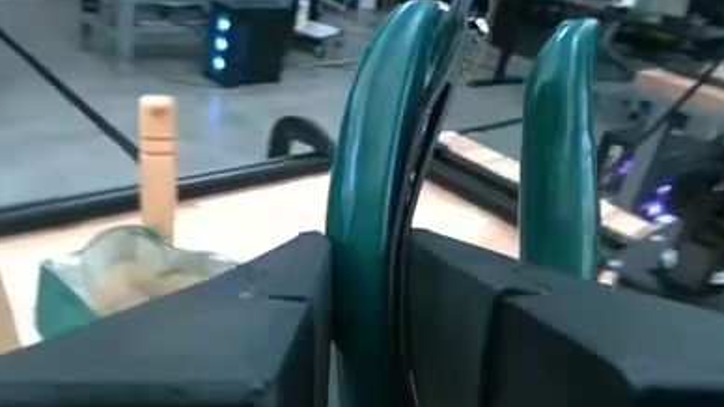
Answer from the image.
Q: Depth to the point at (523,45), please. Give it in feet. Round it.
A: 16 ft
Q: What's nearer the camera in this picture, the point at (370,103) or the point at (476,92)?
A: the point at (370,103)
Q: Say how far the point at (370,103) is from the point at (301,101). Give it in feet. Round it.
A: 12 ft
Q: does the point at (301,101) sit closer to the lens than the point at (407,99) does
(yes/no)
A: no
Q: how far between the point at (476,92) and the point at (523,45)
Give it in feet. Round it.
A: 2 ft
Q: how much behind the point at (55,129) is the point at (36,17)
Give it in feet. Round it.
A: 5 ft
